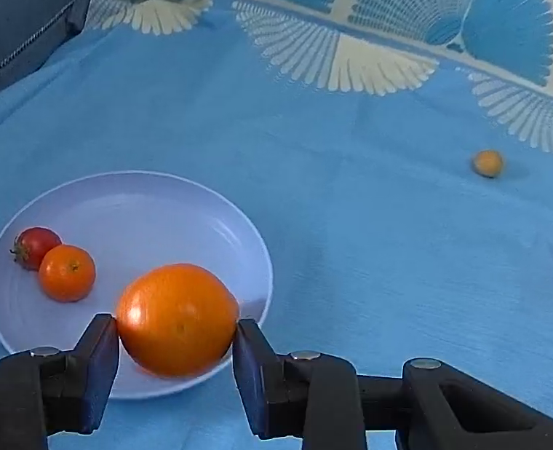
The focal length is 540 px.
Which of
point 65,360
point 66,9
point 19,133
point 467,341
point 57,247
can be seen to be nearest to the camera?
point 65,360

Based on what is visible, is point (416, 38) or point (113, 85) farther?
point (416, 38)

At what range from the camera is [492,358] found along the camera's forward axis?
1.221ft

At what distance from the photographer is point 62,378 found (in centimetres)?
9.3

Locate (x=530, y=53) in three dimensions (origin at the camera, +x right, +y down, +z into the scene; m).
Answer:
(0.336, -0.211, 0.625)

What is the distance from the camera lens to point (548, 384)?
0.359 m

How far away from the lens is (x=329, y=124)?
537 millimetres

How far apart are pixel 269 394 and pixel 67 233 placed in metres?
0.329

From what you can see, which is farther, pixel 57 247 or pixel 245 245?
pixel 245 245

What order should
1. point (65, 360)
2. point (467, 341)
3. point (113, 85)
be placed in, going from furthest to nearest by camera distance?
point (113, 85)
point (467, 341)
point (65, 360)

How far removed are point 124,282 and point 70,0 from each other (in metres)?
0.430

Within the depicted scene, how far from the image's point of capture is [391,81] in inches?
23.86

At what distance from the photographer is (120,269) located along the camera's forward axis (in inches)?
14.85

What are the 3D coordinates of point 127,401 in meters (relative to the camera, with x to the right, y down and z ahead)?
(-0.088, 0.109, 0.313)

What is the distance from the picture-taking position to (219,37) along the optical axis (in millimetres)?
618

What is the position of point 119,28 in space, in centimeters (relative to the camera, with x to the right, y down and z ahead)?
(-18.2, -23.6, 60.4)

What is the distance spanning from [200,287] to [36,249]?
0.857ft

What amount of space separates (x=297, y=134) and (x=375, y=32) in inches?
8.97

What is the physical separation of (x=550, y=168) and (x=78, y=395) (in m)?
0.564

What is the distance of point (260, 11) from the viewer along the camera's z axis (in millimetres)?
647

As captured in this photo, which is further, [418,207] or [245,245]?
[418,207]

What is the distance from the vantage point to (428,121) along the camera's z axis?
56.3 cm

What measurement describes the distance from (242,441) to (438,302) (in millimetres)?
184
